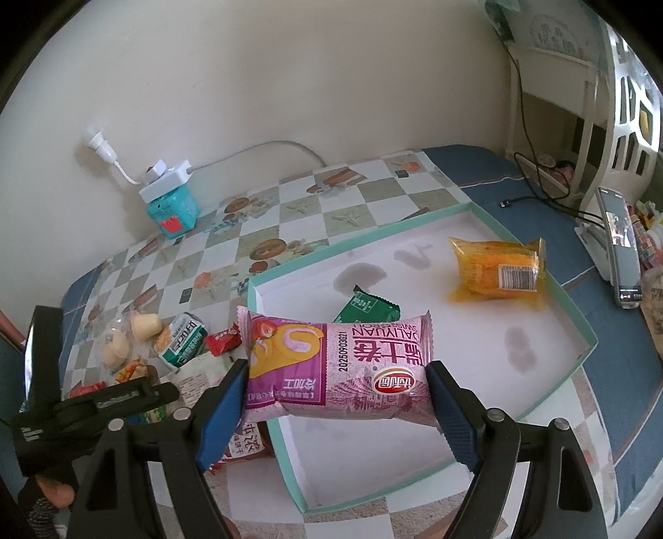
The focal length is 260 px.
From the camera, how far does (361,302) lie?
22.4 cm

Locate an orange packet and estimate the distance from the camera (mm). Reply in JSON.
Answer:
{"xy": [497, 269], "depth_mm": 199}

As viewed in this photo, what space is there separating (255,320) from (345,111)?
44.5 centimetres

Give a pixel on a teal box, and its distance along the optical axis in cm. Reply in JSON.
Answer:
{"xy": [172, 208], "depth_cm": 37.9}

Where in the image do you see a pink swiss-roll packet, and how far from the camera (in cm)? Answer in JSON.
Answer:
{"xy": [339, 351], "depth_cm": 9.8}

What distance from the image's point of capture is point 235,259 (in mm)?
341

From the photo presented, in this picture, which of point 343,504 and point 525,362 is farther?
point 525,362

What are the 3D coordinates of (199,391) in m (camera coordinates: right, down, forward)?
(-0.132, 0.095, 0.208)

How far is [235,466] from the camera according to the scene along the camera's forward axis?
175 millimetres

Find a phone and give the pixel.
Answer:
[620,249]

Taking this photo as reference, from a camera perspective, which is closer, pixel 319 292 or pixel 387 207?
pixel 319 292

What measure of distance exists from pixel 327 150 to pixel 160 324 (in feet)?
1.375

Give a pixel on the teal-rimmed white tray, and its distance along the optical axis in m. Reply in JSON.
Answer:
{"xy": [414, 224], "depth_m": 0.285}

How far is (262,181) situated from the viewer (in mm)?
463

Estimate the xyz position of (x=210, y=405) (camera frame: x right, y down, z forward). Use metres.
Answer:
(-0.042, 0.038, 0.072)

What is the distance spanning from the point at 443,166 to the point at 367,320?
364 mm

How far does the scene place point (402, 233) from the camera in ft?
0.945

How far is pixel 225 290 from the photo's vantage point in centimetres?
30.8

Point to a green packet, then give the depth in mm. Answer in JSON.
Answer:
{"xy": [364, 307], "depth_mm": 220}

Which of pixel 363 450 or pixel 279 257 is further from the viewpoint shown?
pixel 279 257

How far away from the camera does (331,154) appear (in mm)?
451

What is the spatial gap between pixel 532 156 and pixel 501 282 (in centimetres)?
51.1

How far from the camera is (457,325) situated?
21.9 cm
